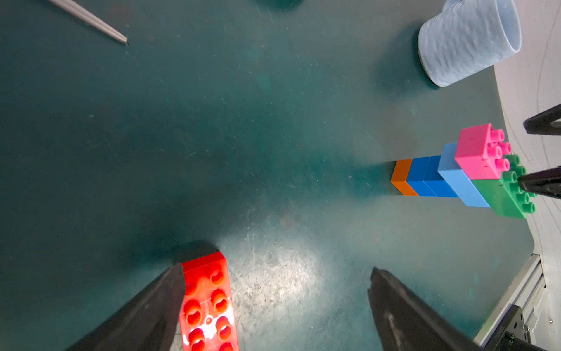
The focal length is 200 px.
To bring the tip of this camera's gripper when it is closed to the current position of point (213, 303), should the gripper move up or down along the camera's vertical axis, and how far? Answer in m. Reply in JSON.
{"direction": "down", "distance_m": 0.025}

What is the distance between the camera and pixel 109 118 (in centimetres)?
12.3

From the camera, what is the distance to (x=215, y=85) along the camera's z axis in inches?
6.13

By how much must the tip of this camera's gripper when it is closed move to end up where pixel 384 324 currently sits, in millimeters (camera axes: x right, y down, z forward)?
(47, 13, -8)

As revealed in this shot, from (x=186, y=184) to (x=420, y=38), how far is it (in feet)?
1.203

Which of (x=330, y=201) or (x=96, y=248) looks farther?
(x=330, y=201)

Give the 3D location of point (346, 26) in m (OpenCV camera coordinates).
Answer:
(0.082, -0.160, 0.232)

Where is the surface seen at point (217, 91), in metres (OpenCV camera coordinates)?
(-0.048, -0.059, 0.156)

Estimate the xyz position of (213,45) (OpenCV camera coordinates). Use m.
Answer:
(-0.052, -0.094, 0.158)

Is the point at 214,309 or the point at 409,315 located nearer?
the point at 409,315

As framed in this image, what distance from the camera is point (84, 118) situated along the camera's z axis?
118 mm

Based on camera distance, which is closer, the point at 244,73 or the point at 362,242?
the point at 244,73

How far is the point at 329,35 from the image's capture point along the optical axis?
0.218 m

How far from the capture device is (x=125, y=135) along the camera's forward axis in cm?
12.6

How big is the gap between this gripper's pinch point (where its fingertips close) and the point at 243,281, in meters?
0.068

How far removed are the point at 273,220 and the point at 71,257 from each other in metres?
0.126

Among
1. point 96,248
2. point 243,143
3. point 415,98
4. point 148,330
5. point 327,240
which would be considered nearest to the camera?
point 148,330

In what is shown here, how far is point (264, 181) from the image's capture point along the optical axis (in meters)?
0.167

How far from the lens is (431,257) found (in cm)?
26.8

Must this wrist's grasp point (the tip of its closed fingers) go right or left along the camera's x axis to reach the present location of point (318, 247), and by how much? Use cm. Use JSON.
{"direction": "right", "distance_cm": 3.8}

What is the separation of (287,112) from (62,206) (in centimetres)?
16.6

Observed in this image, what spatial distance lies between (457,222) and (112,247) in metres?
0.429

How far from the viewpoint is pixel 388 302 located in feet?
0.275

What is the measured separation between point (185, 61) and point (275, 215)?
0.132 metres

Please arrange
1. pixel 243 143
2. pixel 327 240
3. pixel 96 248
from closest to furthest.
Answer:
1. pixel 96 248
2. pixel 243 143
3. pixel 327 240

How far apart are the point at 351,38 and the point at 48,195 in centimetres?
29.7

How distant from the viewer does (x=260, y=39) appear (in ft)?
0.584
